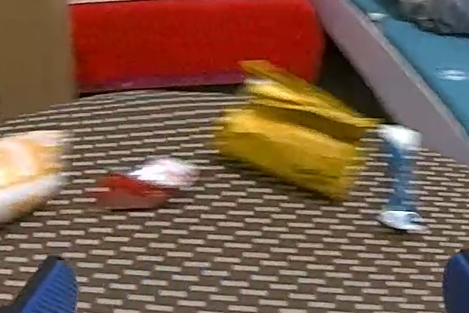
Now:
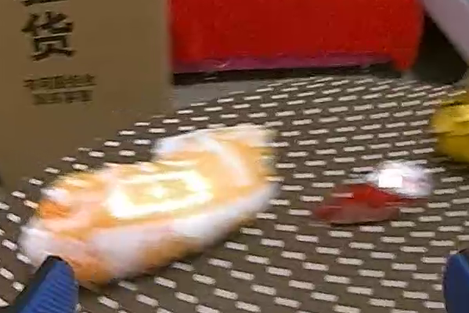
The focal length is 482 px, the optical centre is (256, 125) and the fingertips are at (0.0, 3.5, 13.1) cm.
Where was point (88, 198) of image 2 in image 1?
out of view
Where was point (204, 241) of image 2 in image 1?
out of view
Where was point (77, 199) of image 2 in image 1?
out of view
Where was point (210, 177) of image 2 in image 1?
[3, 168]
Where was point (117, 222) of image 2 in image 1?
out of view
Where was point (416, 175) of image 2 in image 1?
[182, 170]
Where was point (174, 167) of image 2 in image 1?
out of view
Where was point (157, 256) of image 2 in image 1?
out of view
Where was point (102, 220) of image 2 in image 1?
out of view
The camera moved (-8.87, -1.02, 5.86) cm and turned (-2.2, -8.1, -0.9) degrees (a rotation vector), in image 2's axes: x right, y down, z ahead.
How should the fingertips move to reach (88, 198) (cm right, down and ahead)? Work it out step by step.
Match in image 1: out of view, so can't triangulate
Estimated depth ≈ 17.5 cm
Right of the camera ≈ -6.5 cm
Down from the camera ≈ 2.8 cm
Offset = (right, down, depth) - fingertips = (-6.5, 2.8, 17.5) - (0.0, 3.5, 13.1) = (-6.5, -0.7, 4.4) cm
Between the fingers? no
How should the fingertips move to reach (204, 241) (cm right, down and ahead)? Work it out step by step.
Match in image 1: out of view, so can't triangulate
Estimated depth ≈ 20.3 cm
Right of the camera ≈ -2.3 cm
Down from the camera ≈ 5.0 cm
Offset = (right, down, depth) - fingertips = (-2.3, 5.0, 20.3) - (0.0, 3.5, 13.1) = (-2.3, 1.5, 7.2) cm
Between the fingers? no
